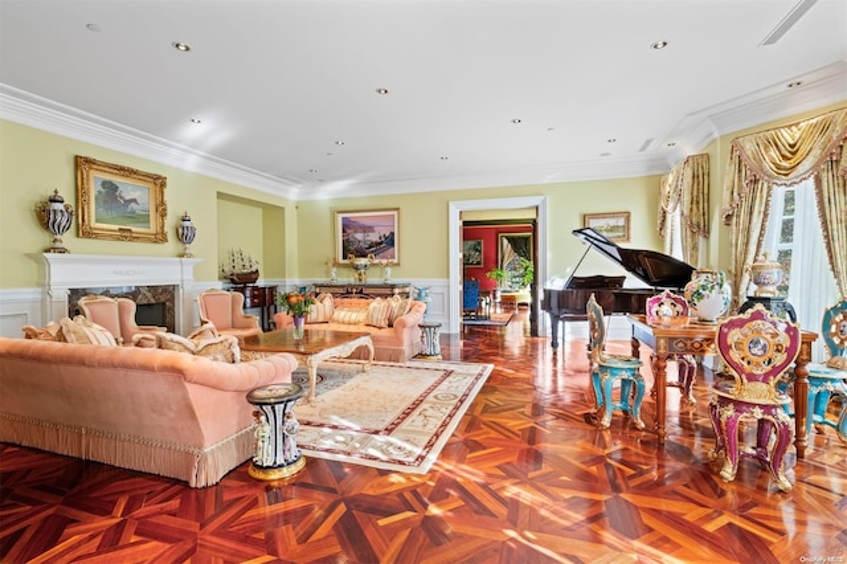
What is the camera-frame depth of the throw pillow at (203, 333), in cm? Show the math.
Edge pixels: (187, 338), (217, 330)
Physical span across the view ≈ 23.2 cm
Span in pixels = sqrt((217 - 187)^2 + (338 - 330)^2) = 31 px
Focal length ≈ 400 px
Depth = focal length * physical span / span in pixels = 400 * 23.2 / 31 = 299.4 cm
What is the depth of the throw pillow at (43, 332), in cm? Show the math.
Edge pixels: (21, 329), (62, 332)
Physical span across the view ≈ 30.6 cm
Span in pixels = sqrt((62 - 21)^2 + (332 - 329)^2) = 41 px
Depth = focal length * physical span / span in pixels = 400 * 30.6 / 41 = 298.5 cm
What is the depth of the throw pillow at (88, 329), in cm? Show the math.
Edge pixels: (61, 330), (111, 333)
Physical span across the view ≈ 33.8 cm
Span in pixels = sqrt((111 - 61)^2 + (333 - 330)^2) = 50 px
Depth = focal length * physical span / span in pixels = 400 * 33.8 / 50 = 270.4 cm
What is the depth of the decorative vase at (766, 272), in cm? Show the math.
Edge pixels: (765, 252), (765, 297)
Physical span across the view ≈ 32.3 cm
Span in pixels = 297 - 252 = 45 px
Depth = focal length * physical span / span in pixels = 400 * 32.3 / 45 = 287.1 cm
